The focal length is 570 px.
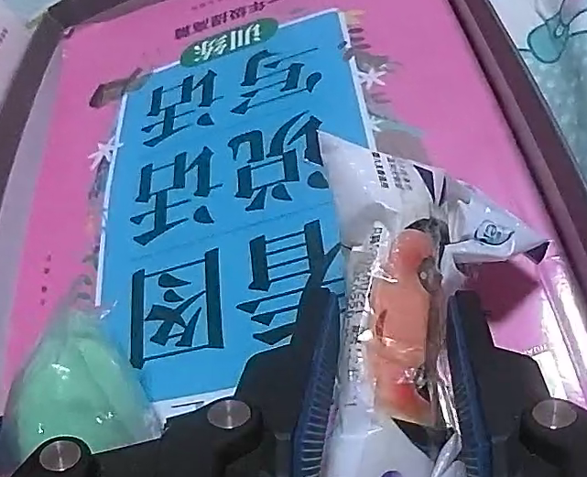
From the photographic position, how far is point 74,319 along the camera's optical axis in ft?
0.527

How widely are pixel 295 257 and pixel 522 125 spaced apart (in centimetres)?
8.5

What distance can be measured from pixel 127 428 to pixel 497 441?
0.103 meters

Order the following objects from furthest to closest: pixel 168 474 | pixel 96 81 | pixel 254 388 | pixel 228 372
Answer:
pixel 96 81, pixel 228 372, pixel 254 388, pixel 168 474

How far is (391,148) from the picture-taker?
192 mm

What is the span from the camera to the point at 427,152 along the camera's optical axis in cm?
18.7

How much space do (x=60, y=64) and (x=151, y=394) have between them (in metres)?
0.209

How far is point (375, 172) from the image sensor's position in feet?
0.424

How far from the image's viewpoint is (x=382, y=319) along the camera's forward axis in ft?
0.371

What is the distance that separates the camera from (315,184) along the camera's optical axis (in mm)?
196

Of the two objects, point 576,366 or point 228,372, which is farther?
point 228,372

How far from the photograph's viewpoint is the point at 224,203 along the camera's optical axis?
0.677 ft

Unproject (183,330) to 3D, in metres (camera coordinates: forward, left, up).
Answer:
(0.185, 0.037, -0.031)

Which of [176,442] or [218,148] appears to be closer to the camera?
[176,442]

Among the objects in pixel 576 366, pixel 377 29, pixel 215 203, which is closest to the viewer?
pixel 576 366

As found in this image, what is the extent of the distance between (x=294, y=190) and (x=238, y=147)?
0.116ft

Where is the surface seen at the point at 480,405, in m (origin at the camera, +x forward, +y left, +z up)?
(0.084, -0.029, -0.027)

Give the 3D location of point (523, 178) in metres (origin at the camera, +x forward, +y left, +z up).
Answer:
(0.168, -0.073, 0.018)

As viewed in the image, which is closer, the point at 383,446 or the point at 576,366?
the point at 383,446

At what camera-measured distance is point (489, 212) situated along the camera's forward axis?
0.134m

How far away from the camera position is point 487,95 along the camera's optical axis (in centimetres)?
19.0

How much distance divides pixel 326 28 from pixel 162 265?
0.411 feet

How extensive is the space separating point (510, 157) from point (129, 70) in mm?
198
